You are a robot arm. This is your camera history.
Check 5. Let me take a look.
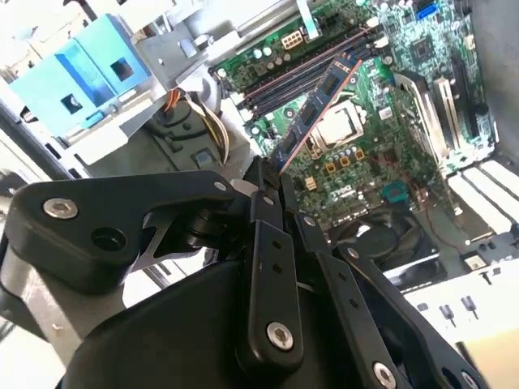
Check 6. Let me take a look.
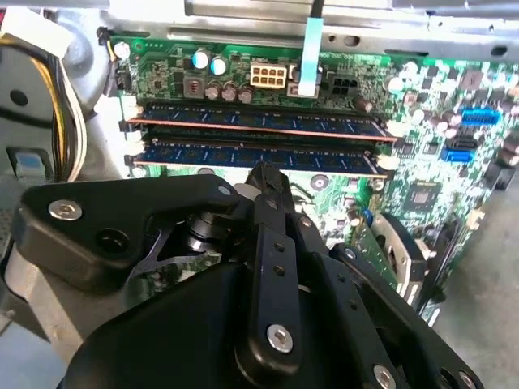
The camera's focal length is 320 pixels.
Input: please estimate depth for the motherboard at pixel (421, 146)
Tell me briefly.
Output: Approximately 20.1 cm.
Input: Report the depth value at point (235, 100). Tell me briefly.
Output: Estimated at 17.7 cm.
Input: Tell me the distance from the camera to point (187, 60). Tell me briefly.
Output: Estimated at 17.4 cm.
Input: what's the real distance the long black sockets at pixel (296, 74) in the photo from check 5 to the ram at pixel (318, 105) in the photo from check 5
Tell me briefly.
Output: About 20.2 cm, straight-line.
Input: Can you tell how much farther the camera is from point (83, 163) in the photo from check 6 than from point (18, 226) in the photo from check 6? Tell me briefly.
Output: By about 15.2 cm.
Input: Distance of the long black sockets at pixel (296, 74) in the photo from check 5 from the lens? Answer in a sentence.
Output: I'd say 33.1 cm.
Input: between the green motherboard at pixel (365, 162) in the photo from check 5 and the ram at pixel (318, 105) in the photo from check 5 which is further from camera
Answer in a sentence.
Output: It's the green motherboard.
